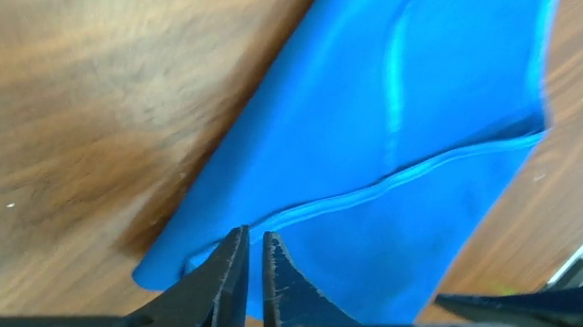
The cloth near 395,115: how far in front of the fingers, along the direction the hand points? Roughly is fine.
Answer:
11 cm.
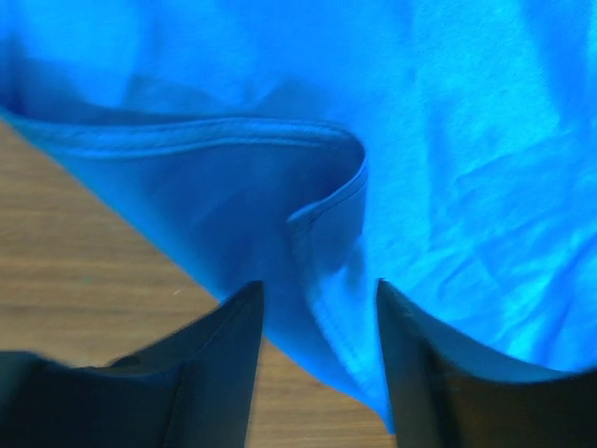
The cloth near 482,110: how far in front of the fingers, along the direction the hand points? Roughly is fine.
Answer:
4 cm.
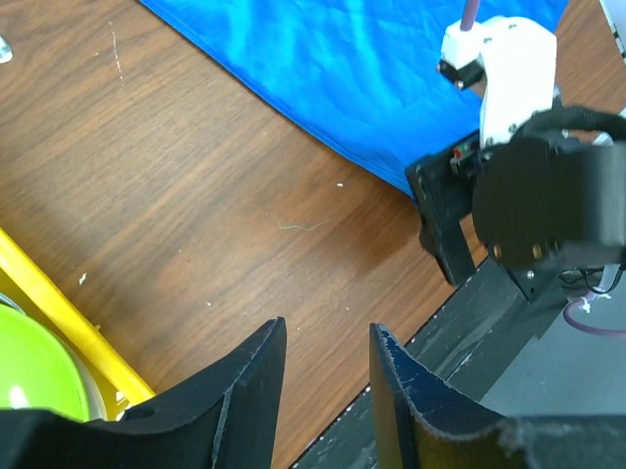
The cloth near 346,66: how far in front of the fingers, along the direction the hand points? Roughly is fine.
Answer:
30 cm.
